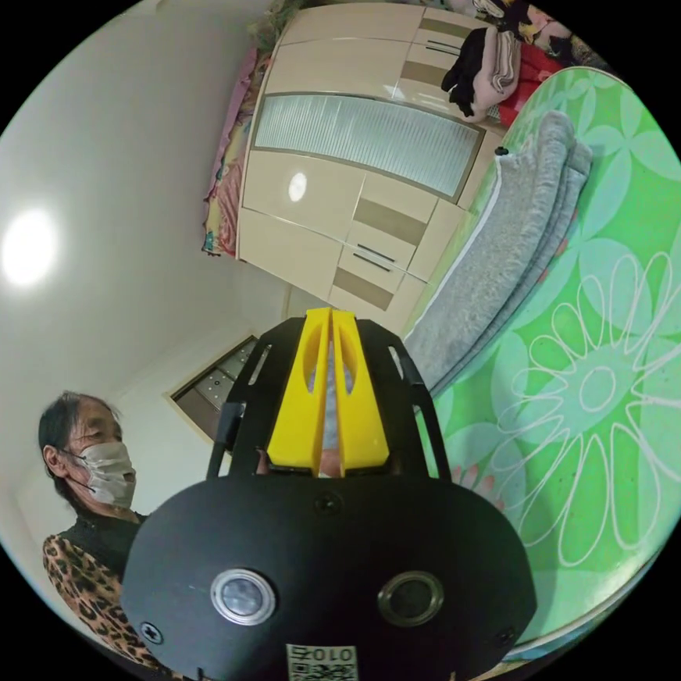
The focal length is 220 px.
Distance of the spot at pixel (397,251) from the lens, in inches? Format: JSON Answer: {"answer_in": 45.3}
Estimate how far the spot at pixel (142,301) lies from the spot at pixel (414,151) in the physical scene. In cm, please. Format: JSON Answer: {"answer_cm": 252.0}
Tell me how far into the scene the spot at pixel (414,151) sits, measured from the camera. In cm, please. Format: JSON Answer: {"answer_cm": 82.2}
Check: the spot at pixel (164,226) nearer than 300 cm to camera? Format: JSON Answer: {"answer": true}
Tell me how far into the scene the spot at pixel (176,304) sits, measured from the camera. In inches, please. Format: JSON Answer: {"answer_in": 81.8}
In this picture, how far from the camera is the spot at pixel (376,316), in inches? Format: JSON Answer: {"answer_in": 56.8}
